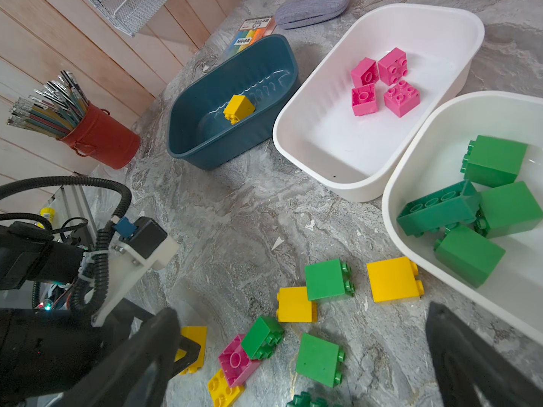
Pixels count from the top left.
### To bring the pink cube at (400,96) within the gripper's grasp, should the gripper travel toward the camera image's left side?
No.

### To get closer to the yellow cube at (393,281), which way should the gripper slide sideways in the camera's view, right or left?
Right.

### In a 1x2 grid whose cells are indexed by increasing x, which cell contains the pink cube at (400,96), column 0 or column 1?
Column 1.

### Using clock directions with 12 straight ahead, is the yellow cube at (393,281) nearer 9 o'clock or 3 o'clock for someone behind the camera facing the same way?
3 o'clock.

